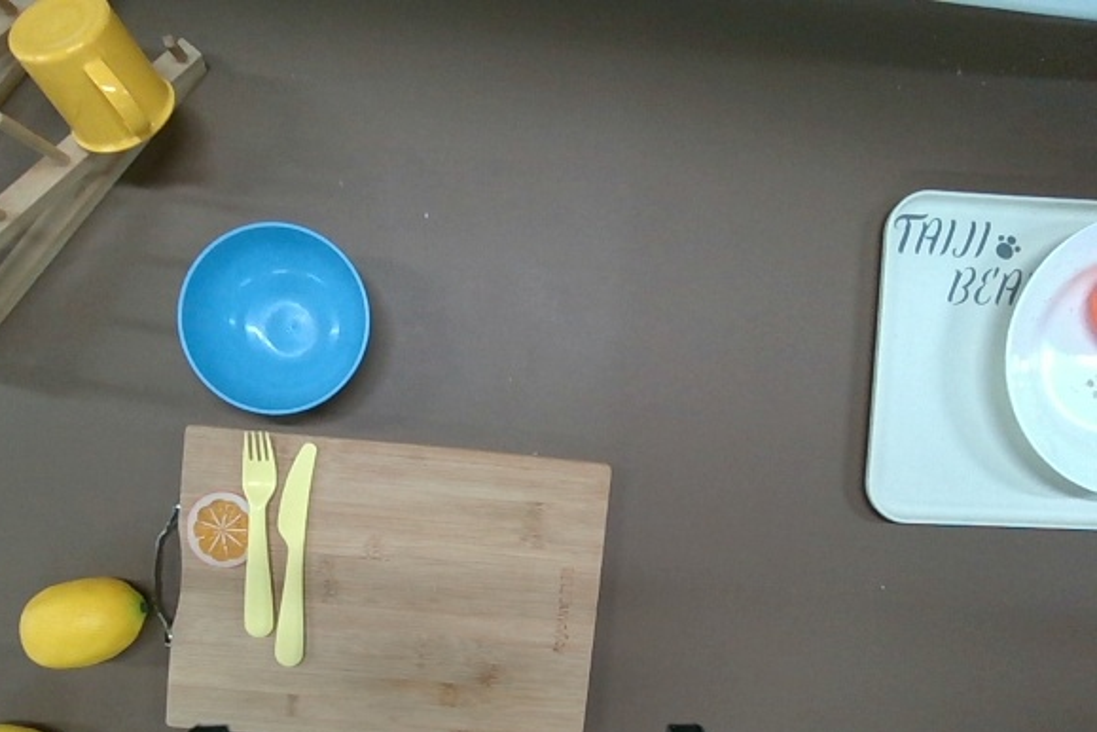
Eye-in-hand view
Suppose another picture is butted against this photo's left edge. Is the orange at pixel (x=218, y=512) nearer that shared border than the opposite edge? Yes.
Suppose a robot drags the white plate at pixel (x=1052, y=332) a little to the right. Relative to the image, is that toward the centre or away from the centre? Away from the centre.
